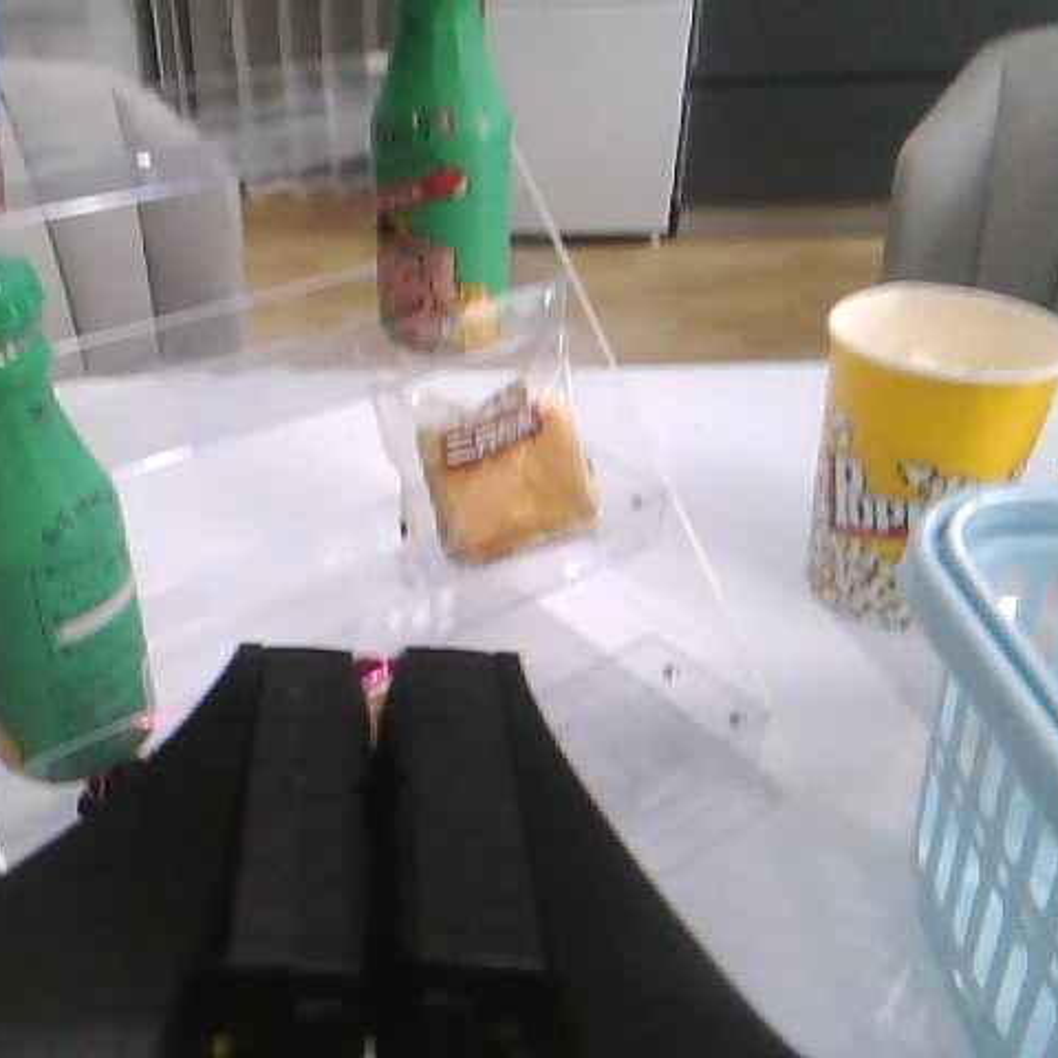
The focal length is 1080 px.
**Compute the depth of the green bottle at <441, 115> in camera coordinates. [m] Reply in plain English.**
Roughly 0.471 m.

